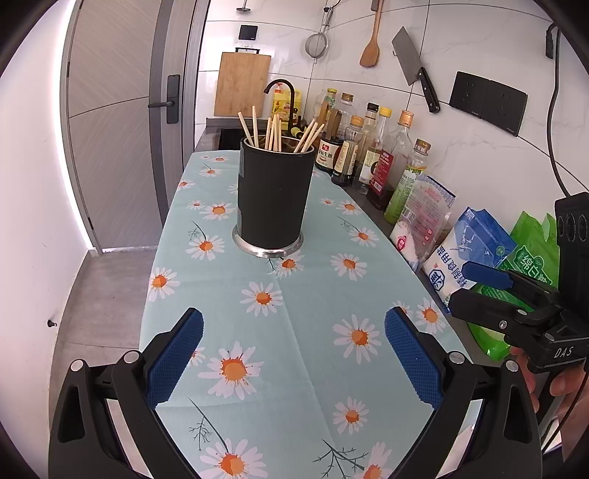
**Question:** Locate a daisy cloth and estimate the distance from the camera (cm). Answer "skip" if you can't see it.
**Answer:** (305, 331), 26.1 cm

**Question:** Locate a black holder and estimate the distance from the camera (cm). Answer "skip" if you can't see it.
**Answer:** (272, 195), 29.1 cm

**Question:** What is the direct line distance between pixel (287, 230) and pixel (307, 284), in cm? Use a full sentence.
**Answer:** The direct distance between pixel (287, 230) and pixel (307, 284) works out to 8.5 cm.

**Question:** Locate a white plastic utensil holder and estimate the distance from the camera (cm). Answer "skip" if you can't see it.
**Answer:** skip

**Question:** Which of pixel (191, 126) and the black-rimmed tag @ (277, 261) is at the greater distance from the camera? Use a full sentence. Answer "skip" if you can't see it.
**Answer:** skip

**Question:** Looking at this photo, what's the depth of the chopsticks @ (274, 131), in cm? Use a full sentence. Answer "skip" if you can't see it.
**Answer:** The camera sees the chopsticks @ (274, 131) at a depth of 32.2 cm.

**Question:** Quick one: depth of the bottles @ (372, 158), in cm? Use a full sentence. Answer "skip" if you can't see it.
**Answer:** The image puts the bottles @ (372, 158) at a depth of 53.1 cm.

